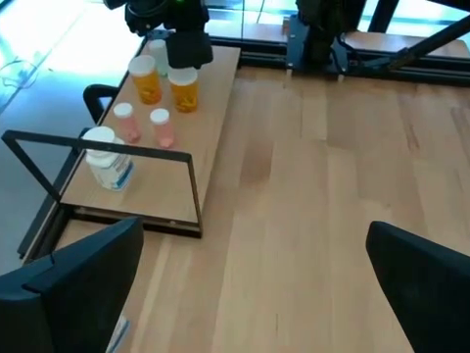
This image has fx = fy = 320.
Input: quick check: the white cap at (160, 116) left or right of the tool tip
Output: left
Input: Which way must you shift to be aligned with the white bottle at (112, 166): left or right?
Output: left
Input: If the gripper moves 19 inches in the direction it points, is it still short of the white bottle at (112, 166), or not?
Output: no
